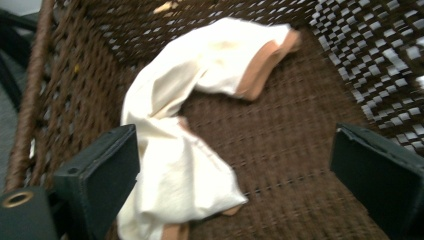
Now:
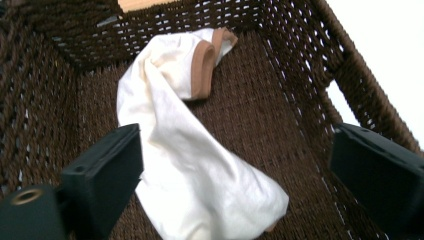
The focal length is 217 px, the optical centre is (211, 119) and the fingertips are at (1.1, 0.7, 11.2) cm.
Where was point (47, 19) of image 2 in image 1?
[100, 3]
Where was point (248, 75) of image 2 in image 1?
[305, 72]
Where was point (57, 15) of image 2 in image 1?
out of view
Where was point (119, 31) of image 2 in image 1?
[170, 21]
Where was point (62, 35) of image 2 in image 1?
[111, 23]
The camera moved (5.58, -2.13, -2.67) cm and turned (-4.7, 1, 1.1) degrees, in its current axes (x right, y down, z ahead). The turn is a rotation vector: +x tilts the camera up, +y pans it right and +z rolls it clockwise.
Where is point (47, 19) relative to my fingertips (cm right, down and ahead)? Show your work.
In image 1: (100, 3)
Lens distortion: small
Without the rotation = (100, 3) rotated by (4.7, -1, -1.1) degrees = (87, -20)
Disparity in x = 87 - 47 = 40 px
Pixels from centre = 87 - 211 = -124 px
Depth = (focal length · move right - pixels from centre · move ahead) / disparity = (217 · 5.58 - (-124) · (-2.67)) / 40 = (1210.86 - 331.08) / 40 = 879.78 / 40 = 22.0 cm
Right of the camera ≈ -16.8 cm
Down from the camera ≈ -10.3 cm
Offset = (right, down, depth) - fingertips = (-16.8, -10.3, 22.0) - (1.1, 0.7, 11.2) = (-17.9, -11.0, 10.8) cm
Between the fingers? no
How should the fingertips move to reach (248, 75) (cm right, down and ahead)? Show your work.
In image 1: (305, 72)
Lens distortion: small
Without the rotation = (305, 72) rotated by (4.7, -1, -1.1) degrees = (301, 52)
Disparity in x = 301 - 248 = 53 px
Pixels from centre = 301 - 211 = 90 px
Depth = (focal length · move right - pixels from centre · move ahead) / disparity = (217 · 5.58 - 90 · (-2.67)) / 53 = (1210.86 - (-240.3)) / 53 = 1451.16 / 53 = 27.4 cm
Right of the camera = (x - centre x) · depth / focal length = (248 - 211) · 27.4 / 217 = 4.7 cm
Down from the camera = (y - centre y) · depth / focal length = (75 - 119) · 27.4 / 217 = -5.6 cm
Offset = (right, down, depth) - fingertips = (4.7, -5.6, 27.4) - (1.1, 0.7, 11.2) = (3.6, -6.3, 16.2) cm
Between the fingers? no
